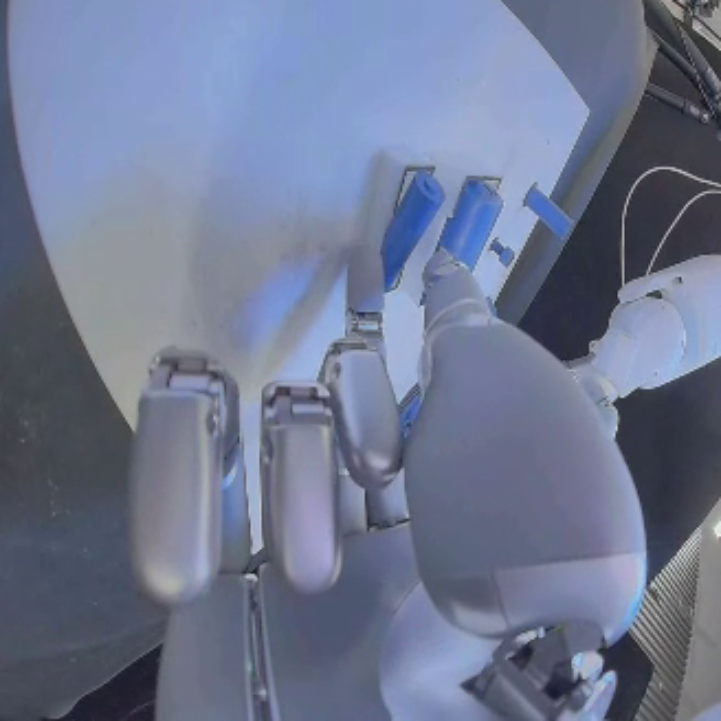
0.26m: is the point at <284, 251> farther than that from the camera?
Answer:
No
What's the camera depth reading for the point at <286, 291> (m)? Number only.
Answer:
0.118
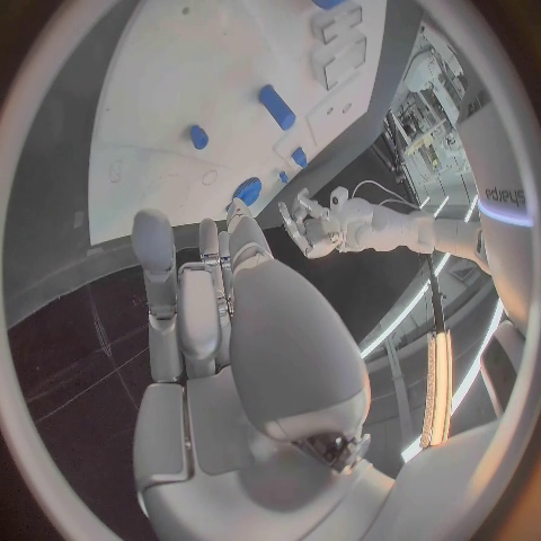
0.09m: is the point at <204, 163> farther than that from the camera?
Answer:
Yes
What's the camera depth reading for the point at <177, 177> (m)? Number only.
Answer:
0.146
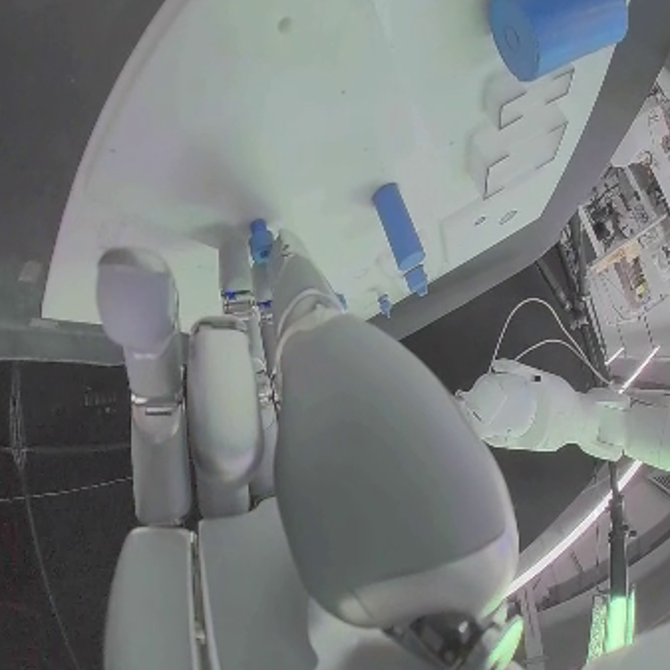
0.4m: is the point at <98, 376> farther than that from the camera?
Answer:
Yes
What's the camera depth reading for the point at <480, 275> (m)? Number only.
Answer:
0.501
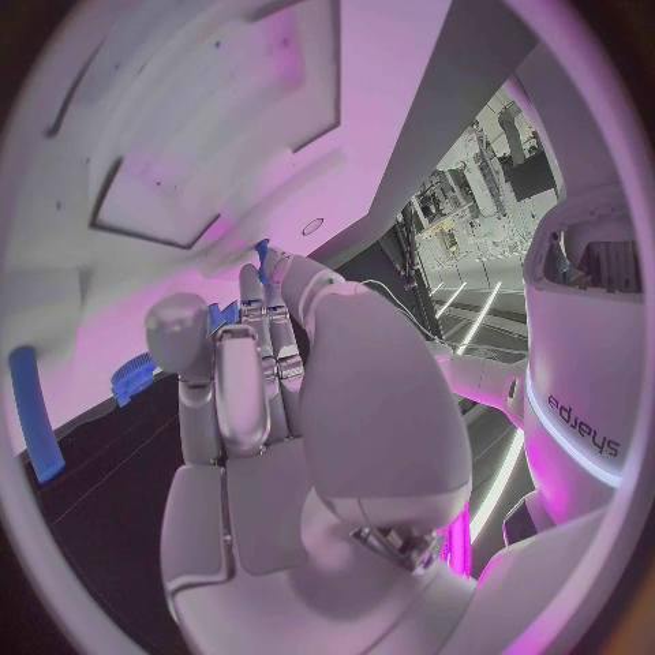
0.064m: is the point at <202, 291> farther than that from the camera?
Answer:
Yes
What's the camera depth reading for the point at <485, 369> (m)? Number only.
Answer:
0.336
